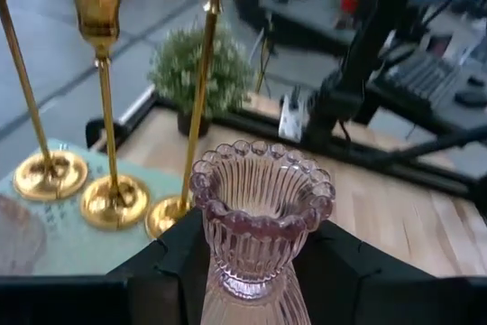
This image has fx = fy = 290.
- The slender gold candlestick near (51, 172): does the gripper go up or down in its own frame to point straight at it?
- Down
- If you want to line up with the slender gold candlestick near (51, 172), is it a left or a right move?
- Left
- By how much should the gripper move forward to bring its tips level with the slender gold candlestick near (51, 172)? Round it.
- 17cm
